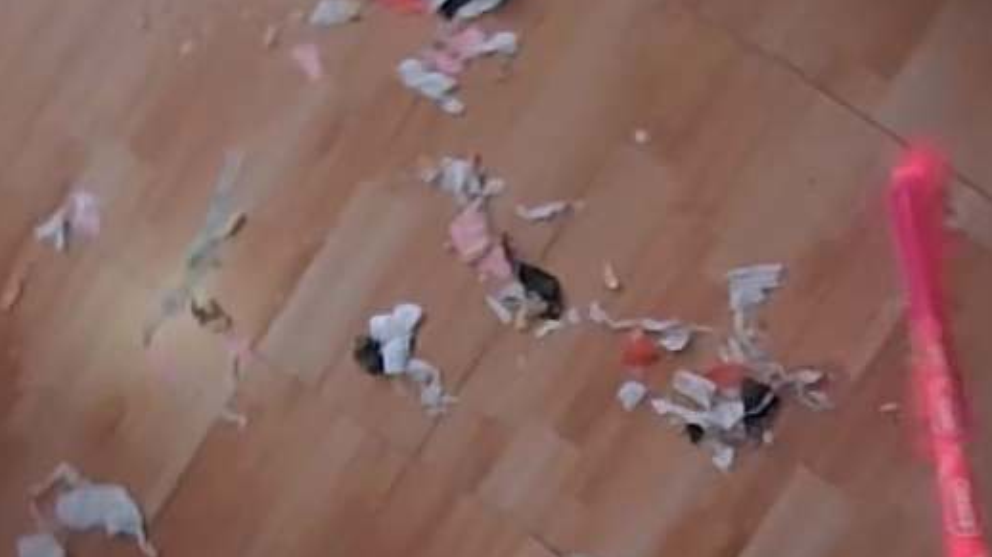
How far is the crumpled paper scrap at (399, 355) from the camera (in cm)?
131.1
